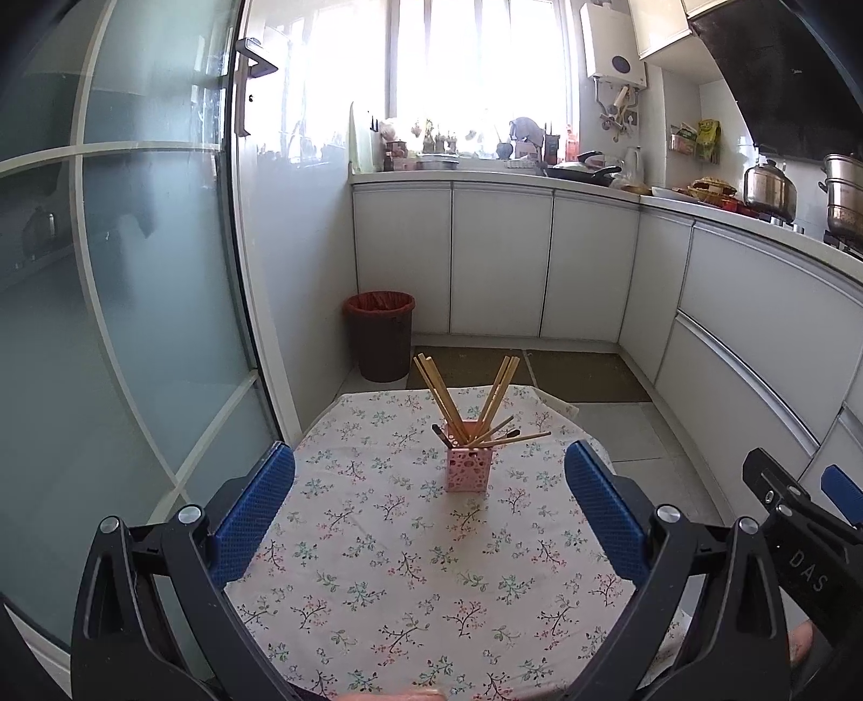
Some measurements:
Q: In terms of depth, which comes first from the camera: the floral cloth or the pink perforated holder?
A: floral cloth
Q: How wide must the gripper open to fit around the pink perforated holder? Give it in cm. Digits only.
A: 7.0
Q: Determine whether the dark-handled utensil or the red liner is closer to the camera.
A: dark-handled utensil
